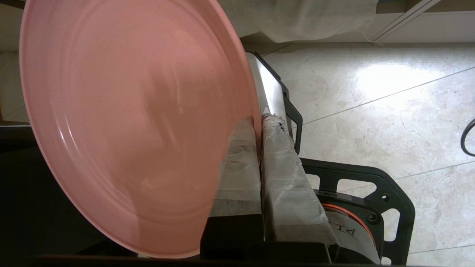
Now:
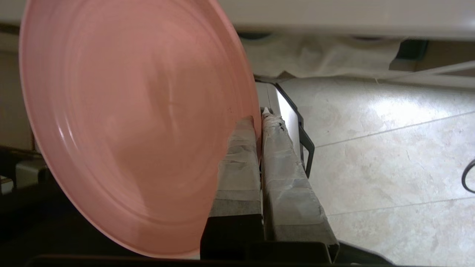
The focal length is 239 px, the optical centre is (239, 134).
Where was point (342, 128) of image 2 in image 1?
[331, 100]
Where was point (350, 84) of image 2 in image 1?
[335, 51]
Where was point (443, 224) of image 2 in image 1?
[445, 193]
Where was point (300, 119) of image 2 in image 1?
[285, 90]
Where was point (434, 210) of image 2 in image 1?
[434, 179]
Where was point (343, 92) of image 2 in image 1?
[329, 61]
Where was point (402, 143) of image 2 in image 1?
[396, 110]
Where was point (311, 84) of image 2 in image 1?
[294, 56]
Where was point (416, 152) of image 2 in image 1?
[411, 118]
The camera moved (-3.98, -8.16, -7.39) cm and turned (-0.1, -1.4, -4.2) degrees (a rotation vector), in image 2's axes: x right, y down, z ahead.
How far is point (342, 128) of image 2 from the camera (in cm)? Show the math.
In image 1: (331, 100)
Lens distortion: small
Corrected for the turn = (331, 100) rotated by (0.1, 1.4, 4.2) degrees = (340, 106)
Shift in y = 106 - 128 = -22 px
Pixels from centre = 106 - 134 = -28 px
Depth = (focal length * move down - pixels from centre * move ahead) / shift = (239 * (-8.16) - (-28) * (-7.39)) / (-22) = (-1950.24 - 206.92) / (-22) = -2157.16 / (-22) = 98.1 cm
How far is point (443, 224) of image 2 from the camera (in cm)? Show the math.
In image 1: (445, 193)
Lens distortion: small
Corrected for the turn = (445, 193) rotated by (0.1, 1.4, 4.2) degrees = (450, 209)
Shift in y = 209 - 224 = -15 px
Pixels from centre = 209 - 134 = 75 px
Depth = (focal length * move down - pixels from centre * move ahead) / shift = (239 * (-8.16) - 75 * (-7.39)) / (-15) = (-1950.24 - (-554.25)) / (-15) = -1395.99 / (-15) = 93.1 cm
